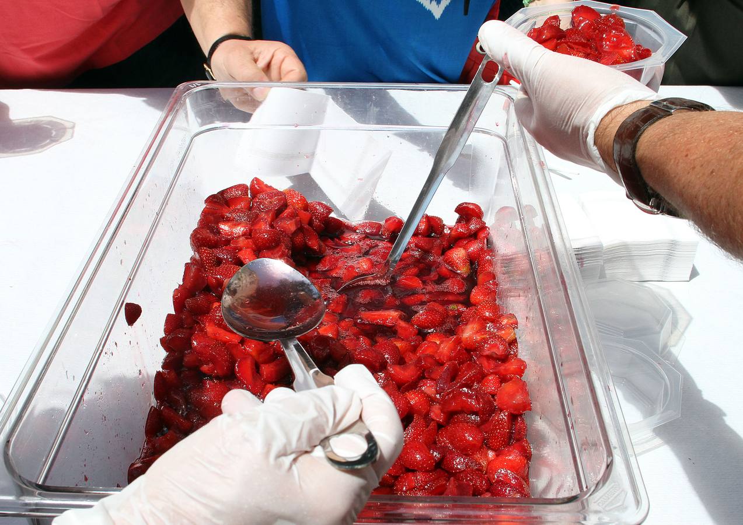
nearer to lens (the black wristband at 215,48 / the metal ladle at 438,167)	The metal ladle.
deeper object, the wristwatch at 630,150 vs the plastic container lid at 639,355	The plastic container lid.
viewer distance to the point at 372,411	39.5 cm.
depth to the white latex glove at 561,93	54.3 cm.
distance from camera to the point at 124,153	79.9 cm.
distance camera to the point at 691,314	61.9 cm.
depth of the point at 611,202	64.4 cm.
